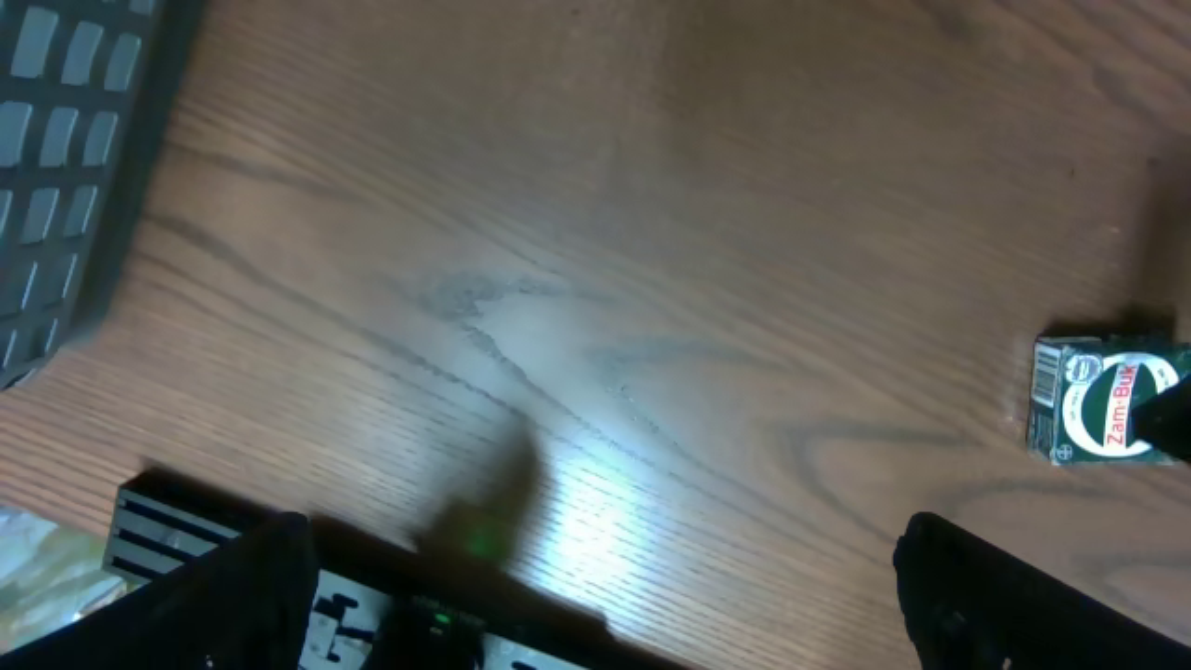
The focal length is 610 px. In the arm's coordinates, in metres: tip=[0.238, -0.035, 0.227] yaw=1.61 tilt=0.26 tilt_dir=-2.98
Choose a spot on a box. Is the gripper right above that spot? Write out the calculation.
Box: at (1102, 395)
Spot straight below the gripper: (611, 312)
Offset right in the picture ~ 0.248 m
Offset up in the picture ~ -0.033 m
Picture right, in the arm's axes = (cos(yaw), sin(yaw)) = (cos(1.61), sin(1.61)) = (-0.039, 0.999)
Picture up, in the arm's axes = (-sin(yaw), cos(yaw)) = (-0.999, -0.039)
Move = offset right * picture right + offset up * picture up = 0.248 * (-0.039, 0.999) + (-0.033) * (-0.999, -0.039) = (0.023, 0.249) m
New position = tip + move = (0.238, -0.035) + (0.023, 0.249) = (0.261, 0.214) m
Length of the move = sqrt(0.023**2 + 0.249**2) = 0.250 m
Lined up (within 0.02 m)? 0.250 >= 0.02, so no
